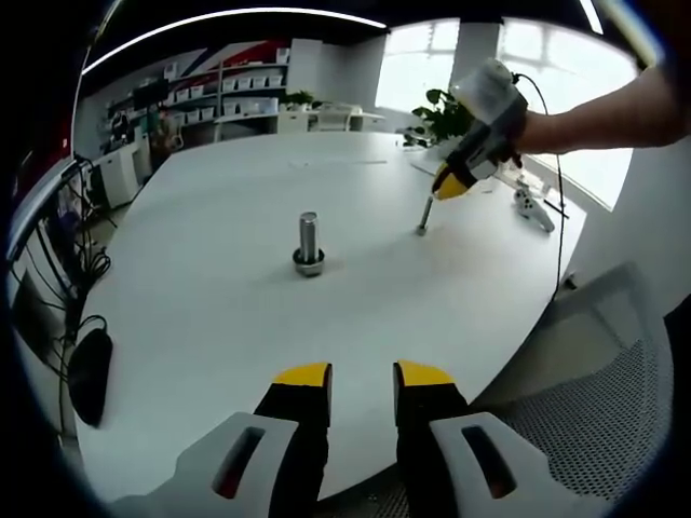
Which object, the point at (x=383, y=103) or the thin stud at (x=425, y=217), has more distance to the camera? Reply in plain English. Of the point at (x=383, y=103) and the thin stud at (x=425, y=217), the more remote from the camera is the point at (x=383, y=103).
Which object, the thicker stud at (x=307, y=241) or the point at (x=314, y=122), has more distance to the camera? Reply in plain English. Of the thicker stud at (x=307, y=241) and the point at (x=314, y=122), the more remote from the camera is the point at (x=314, y=122).
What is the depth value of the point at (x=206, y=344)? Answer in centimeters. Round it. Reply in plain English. Relative to the camera, the point at (x=206, y=344) sits at a depth of 17 cm.
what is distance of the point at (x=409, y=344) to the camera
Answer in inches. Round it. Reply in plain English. In this image, the depth of the point at (x=409, y=344) is roughly 8 in.
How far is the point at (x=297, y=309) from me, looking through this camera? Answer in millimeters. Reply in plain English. In camera coordinates, the point at (x=297, y=309) has a depth of 216 mm.
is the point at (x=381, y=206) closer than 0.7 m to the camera yes
